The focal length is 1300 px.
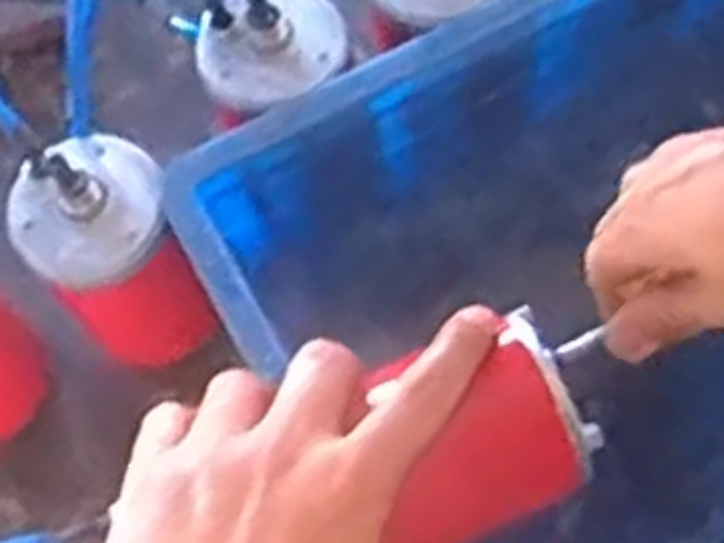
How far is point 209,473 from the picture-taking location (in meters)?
0.464

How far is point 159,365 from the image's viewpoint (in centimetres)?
73.6

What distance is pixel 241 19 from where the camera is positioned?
64.4 centimetres

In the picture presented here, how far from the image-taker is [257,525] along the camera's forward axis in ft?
1.452

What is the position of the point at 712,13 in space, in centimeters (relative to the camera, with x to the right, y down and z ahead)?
(18.9, -14.0, 68.1)

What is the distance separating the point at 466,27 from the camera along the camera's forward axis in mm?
629

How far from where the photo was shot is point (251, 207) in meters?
0.666

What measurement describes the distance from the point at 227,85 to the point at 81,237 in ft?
0.328

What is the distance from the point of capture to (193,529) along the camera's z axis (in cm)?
45.3

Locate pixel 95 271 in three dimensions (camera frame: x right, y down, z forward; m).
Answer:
(-0.121, 0.000, 0.620)

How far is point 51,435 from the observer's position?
2.387 feet

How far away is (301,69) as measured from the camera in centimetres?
63.9

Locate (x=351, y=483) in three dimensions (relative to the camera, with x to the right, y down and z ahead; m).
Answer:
(-0.003, 0.074, 0.462)

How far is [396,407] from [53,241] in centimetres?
22.3
